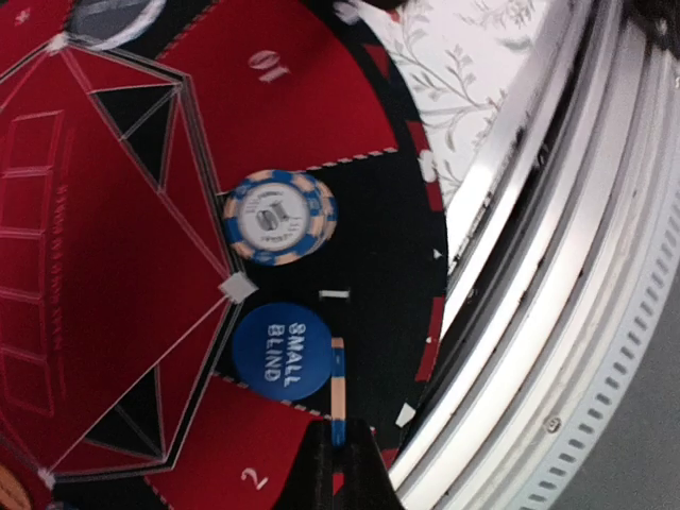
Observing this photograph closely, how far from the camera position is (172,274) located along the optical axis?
164 mm

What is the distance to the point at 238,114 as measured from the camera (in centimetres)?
16.6

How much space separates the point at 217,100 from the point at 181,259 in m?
0.081

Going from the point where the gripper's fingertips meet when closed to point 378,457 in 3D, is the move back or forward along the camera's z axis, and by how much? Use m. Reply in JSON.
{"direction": "back", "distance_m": 0.021}

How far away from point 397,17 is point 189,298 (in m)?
0.186

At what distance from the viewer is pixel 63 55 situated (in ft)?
0.526

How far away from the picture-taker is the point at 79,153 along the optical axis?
0.530 feet

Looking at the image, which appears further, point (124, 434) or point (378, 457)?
point (124, 434)

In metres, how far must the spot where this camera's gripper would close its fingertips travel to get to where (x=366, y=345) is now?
0.076

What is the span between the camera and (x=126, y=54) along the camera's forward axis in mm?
163

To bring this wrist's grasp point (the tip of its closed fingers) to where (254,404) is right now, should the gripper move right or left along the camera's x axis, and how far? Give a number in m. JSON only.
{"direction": "left", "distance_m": 0.041}

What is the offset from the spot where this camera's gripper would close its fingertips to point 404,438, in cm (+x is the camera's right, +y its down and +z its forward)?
(3.5, 4.8, 7.9)

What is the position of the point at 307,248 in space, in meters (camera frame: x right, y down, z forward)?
(-0.012, -0.001, 0.146)

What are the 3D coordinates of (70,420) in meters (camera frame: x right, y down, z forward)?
(-0.160, 0.102, 0.160)

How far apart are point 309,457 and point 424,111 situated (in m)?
0.163

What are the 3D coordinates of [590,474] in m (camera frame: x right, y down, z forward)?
(0.174, 0.154, 0.174)

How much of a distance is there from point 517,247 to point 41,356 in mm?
279

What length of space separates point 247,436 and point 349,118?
0.549 feet

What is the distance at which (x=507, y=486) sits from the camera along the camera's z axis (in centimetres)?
17.1

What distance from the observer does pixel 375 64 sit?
169 millimetres

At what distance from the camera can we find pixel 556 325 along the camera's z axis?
175mm

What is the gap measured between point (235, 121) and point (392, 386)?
5.96 inches

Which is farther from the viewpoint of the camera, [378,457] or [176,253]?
[176,253]

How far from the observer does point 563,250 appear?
17.5cm
